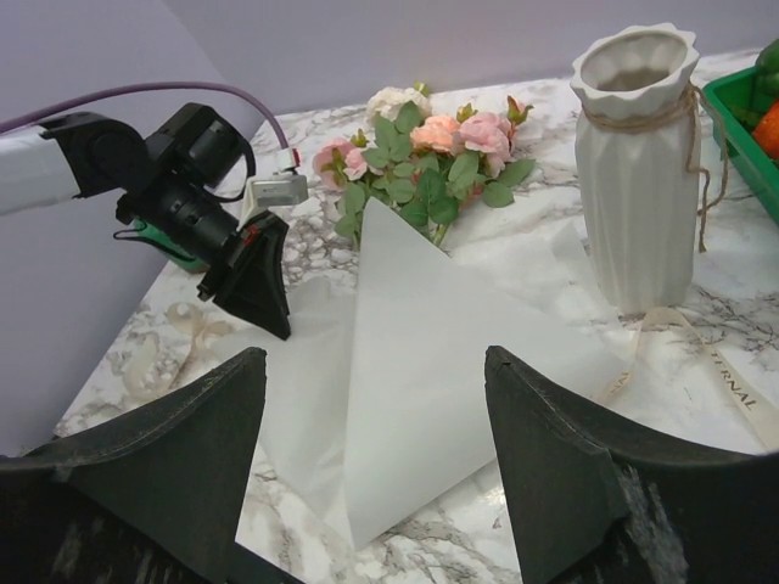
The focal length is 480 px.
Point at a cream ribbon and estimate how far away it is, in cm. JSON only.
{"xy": [758, 410], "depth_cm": 36.3}
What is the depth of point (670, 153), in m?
0.30
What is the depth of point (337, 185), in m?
0.74
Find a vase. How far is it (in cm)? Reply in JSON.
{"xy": [631, 78], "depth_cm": 31.7}
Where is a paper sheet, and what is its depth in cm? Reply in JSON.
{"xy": [377, 422], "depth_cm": 42.8}
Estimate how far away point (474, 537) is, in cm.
40.0
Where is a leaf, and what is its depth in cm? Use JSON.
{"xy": [496, 195], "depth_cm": 59.9}
